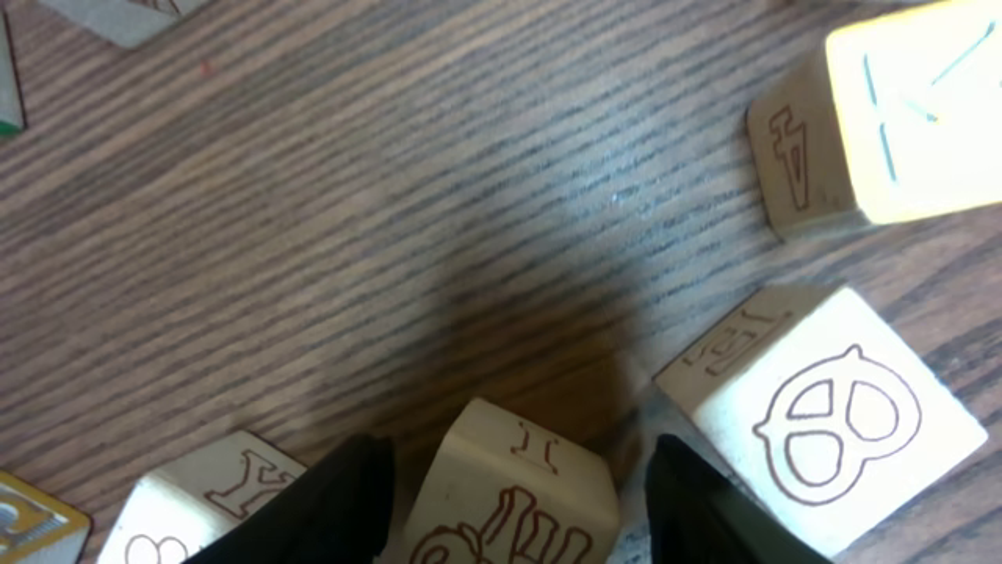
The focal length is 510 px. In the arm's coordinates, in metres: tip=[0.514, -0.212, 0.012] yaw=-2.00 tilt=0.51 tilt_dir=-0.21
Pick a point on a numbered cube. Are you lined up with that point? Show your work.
Numbered cube: at (517, 503)
Going straight down, the gripper lands at: (497, 463)
Gap right in the image ≈ 0.005 m
Gap up in the image ≈ -0.001 m
Image right, in the arm's axes = (cos(yaw), sin(yaw)) = (cos(-2.00), sin(-2.00)) = (-0.416, -0.909)
Image up, in the arm's axes = (-sin(yaw), cos(yaw)) = (0.909, -0.416)
Move = gap right × image right + gap up × image up = 0.005 × (-0.416, -0.909) + (-0.001) × (0.909, -0.416) = (-0.003, -0.004) m
New position = tip + move = (0.514, -0.212) + (-0.003, -0.004) = (0.511, -0.216) m
Length of the move = √((-0.003)² + (-0.004)²) = 0.005 m
Lined up (within 0.02 m)? 0.005 < 0.02, so yes
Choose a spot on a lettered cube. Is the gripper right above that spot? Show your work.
Lettered cube: at (207, 491)
Going straight down, the gripper lands at: (497, 463)
Gap right in the image ≈ -0.050 m
Gap up in the image ≈ -0.004 m
Image right, in the arm's axes = (cos(yaw), sin(yaw)) = (cos(-2.00), sin(-2.00)) = (-0.416, -0.909)
Image up, in the arm's axes = (-sin(yaw), cos(yaw)) = (0.909, -0.416)
Move = gap right × image right + gap up × image up = -0.050 × (-0.416, -0.909) + (-0.004) × (0.909, -0.416) = (0.017, 0.047) m
New position = tip + move = (0.514, -0.212) + (0.017, 0.047) = (0.531, -0.165) m
Length of the move = √(0.017² + 0.047²) = 0.050 m
Lined up (within 0.02 m)? 0.050 ≥ 0.02, so no
